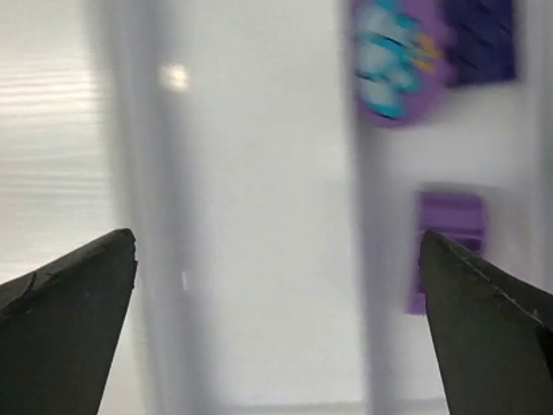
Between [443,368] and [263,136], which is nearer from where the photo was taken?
[443,368]

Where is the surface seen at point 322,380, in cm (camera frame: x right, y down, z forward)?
(2.5, 9.4, 29.2)

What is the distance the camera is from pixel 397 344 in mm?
281

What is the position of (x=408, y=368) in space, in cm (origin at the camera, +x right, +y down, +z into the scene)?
(7.1, 8.5, 28.3)

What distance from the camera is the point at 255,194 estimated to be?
276mm

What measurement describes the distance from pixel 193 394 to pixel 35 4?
0.23m

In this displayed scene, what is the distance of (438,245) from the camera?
5.12 inches

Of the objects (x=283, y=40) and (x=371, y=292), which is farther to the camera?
(x=371, y=292)

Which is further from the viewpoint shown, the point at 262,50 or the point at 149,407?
the point at 149,407

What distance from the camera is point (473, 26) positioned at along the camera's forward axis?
0.752ft

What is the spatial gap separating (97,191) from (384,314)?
168mm

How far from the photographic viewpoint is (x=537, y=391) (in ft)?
0.26

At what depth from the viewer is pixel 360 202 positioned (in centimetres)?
26.8

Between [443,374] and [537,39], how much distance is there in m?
0.17

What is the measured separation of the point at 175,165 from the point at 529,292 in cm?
21.1

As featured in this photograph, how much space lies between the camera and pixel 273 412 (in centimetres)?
29.9

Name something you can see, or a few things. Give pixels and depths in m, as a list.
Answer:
- lavender brick (453, 214): 0.244 m
- dark purple brick (482, 12): 0.228 m

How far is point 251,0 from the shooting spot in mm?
255
